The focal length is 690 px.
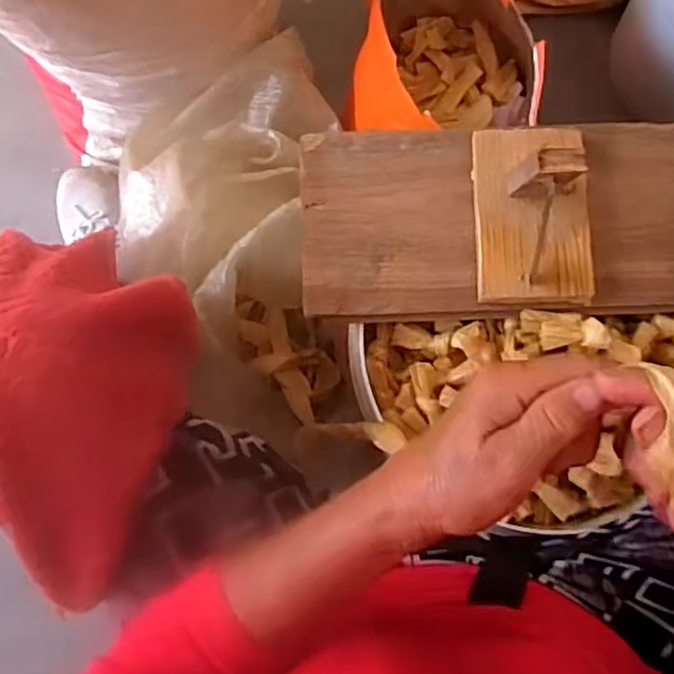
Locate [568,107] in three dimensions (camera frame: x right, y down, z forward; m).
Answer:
(0.346, -0.342, 0.978)

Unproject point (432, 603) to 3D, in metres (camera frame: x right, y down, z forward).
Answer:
(0.061, 0.164, 0.462)

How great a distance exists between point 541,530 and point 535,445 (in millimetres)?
292

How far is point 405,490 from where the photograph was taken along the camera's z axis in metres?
0.347

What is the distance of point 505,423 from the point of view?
1.074 feet

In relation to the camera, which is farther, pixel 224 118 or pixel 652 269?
pixel 224 118

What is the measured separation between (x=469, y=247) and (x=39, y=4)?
1.417 feet

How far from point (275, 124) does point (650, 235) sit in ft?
1.365

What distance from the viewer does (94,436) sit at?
1.505 ft

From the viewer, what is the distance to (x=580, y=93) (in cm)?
96.0

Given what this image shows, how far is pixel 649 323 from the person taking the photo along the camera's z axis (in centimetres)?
56.6

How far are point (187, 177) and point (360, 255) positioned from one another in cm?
23.1

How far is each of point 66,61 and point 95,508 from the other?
48.2 centimetres

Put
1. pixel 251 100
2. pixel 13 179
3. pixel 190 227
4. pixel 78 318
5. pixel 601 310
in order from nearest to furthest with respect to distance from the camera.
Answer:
1. pixel 78 318
2. pixel 601 310
3. pixel 190 227
4. pixel 251 100
5. pixel 13 179

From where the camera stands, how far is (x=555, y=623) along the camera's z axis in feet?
1.497

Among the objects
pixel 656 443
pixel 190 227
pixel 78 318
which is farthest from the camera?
pixel 190 227

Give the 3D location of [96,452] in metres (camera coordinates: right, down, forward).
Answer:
(-0.153, 0.071, 0.461)

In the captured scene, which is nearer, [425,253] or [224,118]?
[425,253]

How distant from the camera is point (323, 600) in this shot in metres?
0.376

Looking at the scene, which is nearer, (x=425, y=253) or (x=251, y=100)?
(x=425, y=253)

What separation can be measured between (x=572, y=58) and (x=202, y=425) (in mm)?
760

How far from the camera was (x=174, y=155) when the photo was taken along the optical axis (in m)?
0.682

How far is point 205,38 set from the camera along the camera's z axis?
0.711 metres
